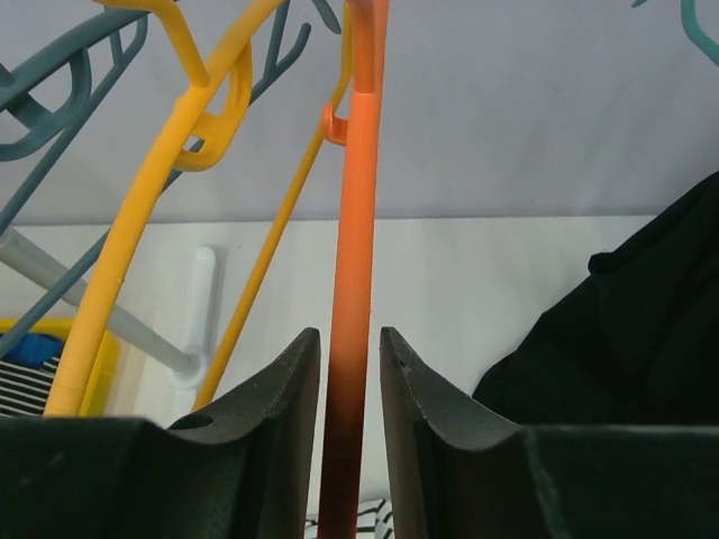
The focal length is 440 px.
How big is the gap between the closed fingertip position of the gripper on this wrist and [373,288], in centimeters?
48.9

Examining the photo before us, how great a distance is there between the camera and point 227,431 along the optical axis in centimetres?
6.5

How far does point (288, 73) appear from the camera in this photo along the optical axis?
1.541 feet

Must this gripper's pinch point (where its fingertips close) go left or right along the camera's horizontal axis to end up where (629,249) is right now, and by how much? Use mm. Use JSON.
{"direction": "right", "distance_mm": 242}

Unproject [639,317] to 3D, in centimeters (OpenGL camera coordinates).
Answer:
(25.5, -4.0, -39.6)

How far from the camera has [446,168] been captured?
599 mm

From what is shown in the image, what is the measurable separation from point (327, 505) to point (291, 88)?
0.461 metres

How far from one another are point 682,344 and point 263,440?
416 mm

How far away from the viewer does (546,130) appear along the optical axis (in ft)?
1.756

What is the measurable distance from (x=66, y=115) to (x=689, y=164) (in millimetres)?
693

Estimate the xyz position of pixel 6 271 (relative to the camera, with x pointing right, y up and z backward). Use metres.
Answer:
(-0.560, 0.003, -0.689)

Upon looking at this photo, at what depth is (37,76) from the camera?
159 mm

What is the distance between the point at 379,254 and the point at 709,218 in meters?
0.422

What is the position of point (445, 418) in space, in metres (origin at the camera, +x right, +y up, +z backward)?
(0.014, -0.024, -0.074)

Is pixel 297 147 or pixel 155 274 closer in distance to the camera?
pixel 297 147

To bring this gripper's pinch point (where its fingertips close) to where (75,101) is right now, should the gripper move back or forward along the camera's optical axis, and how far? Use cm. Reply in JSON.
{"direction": "forward", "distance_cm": 2.9}

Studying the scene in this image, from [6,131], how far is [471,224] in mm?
640

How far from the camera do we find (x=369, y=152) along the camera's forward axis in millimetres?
138

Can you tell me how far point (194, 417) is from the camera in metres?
0.074

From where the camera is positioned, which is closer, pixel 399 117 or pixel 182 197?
pixel 399 117

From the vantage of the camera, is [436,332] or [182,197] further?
[182,197]

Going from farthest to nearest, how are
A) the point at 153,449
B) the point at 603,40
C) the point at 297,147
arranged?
the point at 297,147 → the point at 603,40 → the point at 153,449

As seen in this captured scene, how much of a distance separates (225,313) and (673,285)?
0.530 m

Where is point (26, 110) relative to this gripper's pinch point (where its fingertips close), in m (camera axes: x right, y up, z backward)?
(-0.127, 0.084, -0.021)

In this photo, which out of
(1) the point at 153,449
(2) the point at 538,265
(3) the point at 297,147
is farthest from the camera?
(2) the point at 538,265

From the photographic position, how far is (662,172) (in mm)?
593

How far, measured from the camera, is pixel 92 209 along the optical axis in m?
0.698
